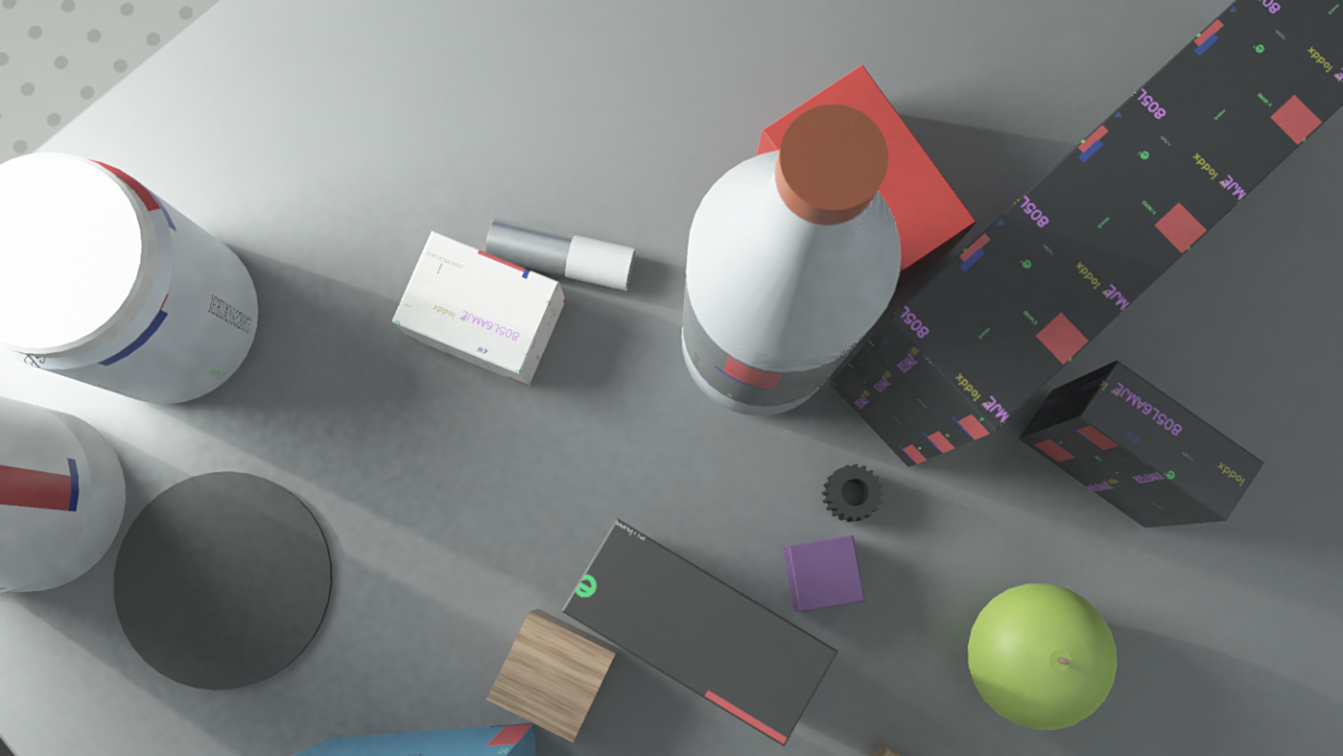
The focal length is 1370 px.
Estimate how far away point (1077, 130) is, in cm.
68.9
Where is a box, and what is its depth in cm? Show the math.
Position in the image: (480, 308)
Endpoints: (411, 280), (549, 336)
Apparent size = √((549 − 411)² + (336 − 280)²) = 149 px
Physical size ≈ 6.9 cm
Distance = focal length × physical size / apparent size = 1370 × 6.9 / 149 = 63.4 cm
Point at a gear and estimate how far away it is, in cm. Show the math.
Position in the image: (865, 485)
Endpoints: (828, 505), (877, 481)
Apparent size = √((877 − 828)² + (505 − 481)²) = 55 px
Physical size ≈ 2.6 cm
Distance = focal length × physical size / apparent size = 1370 × 2.6 / 55 = 64.8 cm
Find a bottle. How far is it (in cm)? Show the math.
Position in the image: (789, 264)
Endpoints: (710, 189), (870, 327)
Apparent size = √((870 − 710)² + (327 − 189)²) = 211 px
Physical size ≈ 7.4 cm
Distance = focal length × physical size / apparent size = 1370 × 7.4 / 211 = 48.0 cm
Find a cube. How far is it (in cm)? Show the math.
Position in the image: (553, 673)
Endpoints: (509, 653), (595, 695)
Apparent size = √((595 − 509)² + (695 − 653)²) = 96 px
Physical size ≈ 4.2 cm
Distance = focal length × physical size / apparent size = 1370 × 4.2 / 96 = 59.9 cm
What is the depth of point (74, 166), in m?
0.537
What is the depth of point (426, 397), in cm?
66.9
